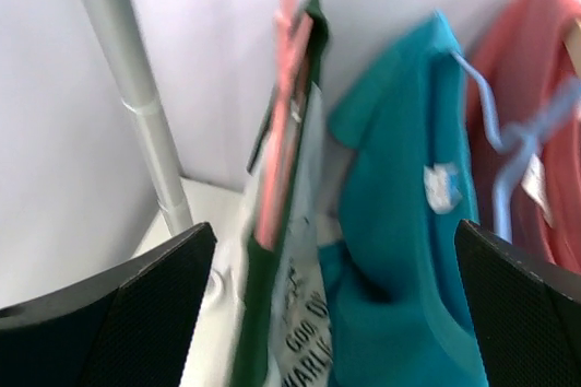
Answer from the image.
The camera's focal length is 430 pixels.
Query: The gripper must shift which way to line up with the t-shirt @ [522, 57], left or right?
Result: Right.
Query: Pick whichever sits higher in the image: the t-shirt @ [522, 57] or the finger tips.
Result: The t-shirt @ [522, 57].
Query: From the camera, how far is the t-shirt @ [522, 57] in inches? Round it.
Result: 12 inches.
